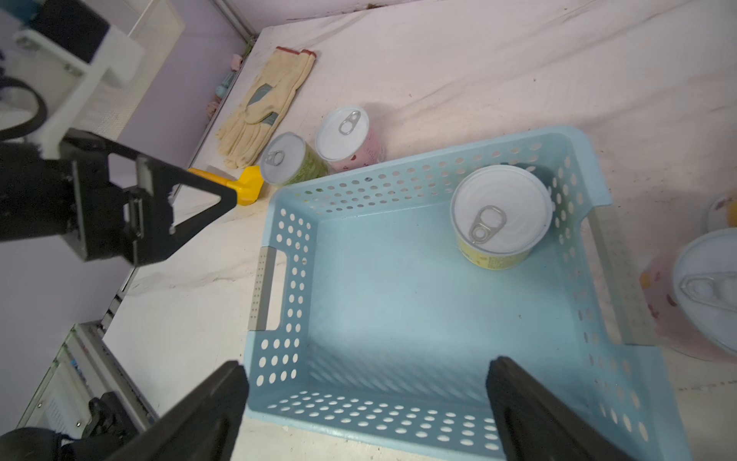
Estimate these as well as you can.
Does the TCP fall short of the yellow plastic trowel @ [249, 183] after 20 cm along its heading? Yes.
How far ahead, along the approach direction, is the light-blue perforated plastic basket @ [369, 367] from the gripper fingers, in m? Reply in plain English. To be level with the light-blue perforated plastic basket @ [369, 367], the gripper must still advance 0.122 m.
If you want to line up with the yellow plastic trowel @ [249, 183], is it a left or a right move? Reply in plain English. Aligning the TCP with the yellow plastic trowel @ [249, 183] requires a shift to the left.
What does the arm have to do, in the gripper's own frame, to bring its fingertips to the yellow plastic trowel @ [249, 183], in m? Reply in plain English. The fingertips will meet the yellow plastic trowel @ [249, 183] after a gripper-frame move of 0.202 m left, 0.052 m down and 0.367 m forward.
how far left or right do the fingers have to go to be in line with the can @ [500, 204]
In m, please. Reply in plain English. Measured sideways from the fingers, the position of the can @ [500, 204] is 0.113 m right.
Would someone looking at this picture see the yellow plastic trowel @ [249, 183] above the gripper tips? Yes.
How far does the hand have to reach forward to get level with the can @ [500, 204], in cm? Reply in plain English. Ignoring sideways offset, the can @ [500, 204] is ahead of the fingertips along the approach axis by 14.0 cm.
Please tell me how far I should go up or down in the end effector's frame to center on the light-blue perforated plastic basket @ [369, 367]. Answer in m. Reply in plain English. The up/down move of the end effector in its own frame that lines it up with the light-blue perforated plastic basket @ [369, 367] is 0.163 m down.
